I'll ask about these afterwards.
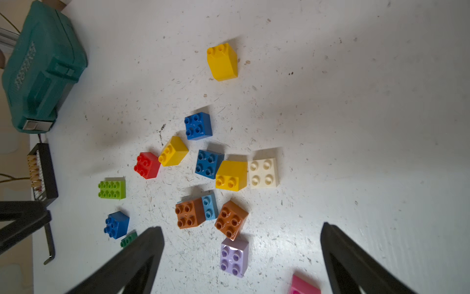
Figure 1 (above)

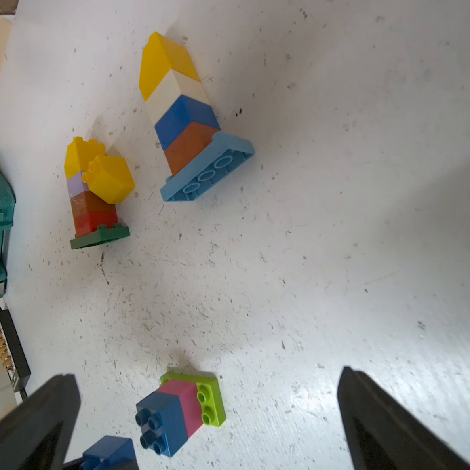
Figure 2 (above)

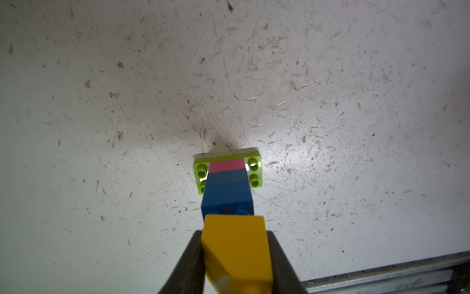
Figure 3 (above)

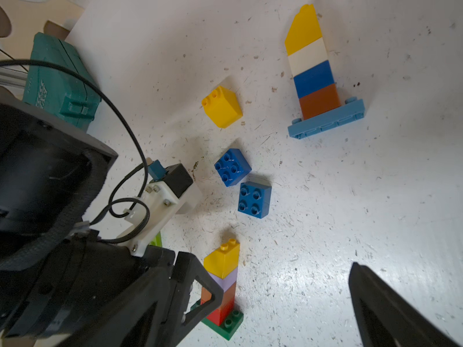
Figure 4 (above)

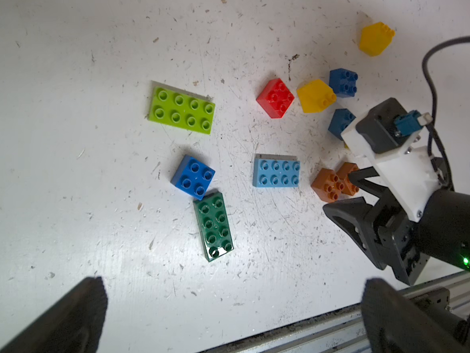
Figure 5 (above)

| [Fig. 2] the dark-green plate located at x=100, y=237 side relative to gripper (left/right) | left |
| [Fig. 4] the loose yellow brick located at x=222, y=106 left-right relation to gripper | left |
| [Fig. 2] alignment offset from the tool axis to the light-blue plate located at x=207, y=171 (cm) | 0 right and 4 up |
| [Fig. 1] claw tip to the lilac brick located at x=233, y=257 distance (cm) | 13 |
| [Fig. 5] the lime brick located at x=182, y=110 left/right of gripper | left |
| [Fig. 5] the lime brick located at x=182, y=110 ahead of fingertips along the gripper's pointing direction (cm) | 19 |
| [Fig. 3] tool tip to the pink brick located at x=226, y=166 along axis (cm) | 6 |
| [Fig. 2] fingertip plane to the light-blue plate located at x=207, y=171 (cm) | 11 |
